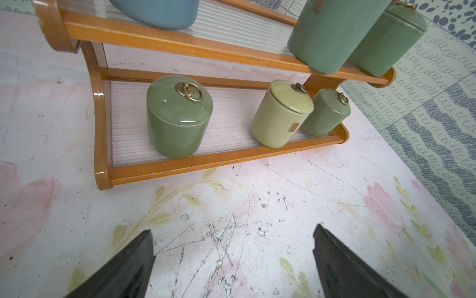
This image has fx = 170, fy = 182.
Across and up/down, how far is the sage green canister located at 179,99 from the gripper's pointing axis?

5.9 cm to the left, 4.7 cm up.

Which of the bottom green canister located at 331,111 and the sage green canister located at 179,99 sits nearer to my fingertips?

The sage green canister.

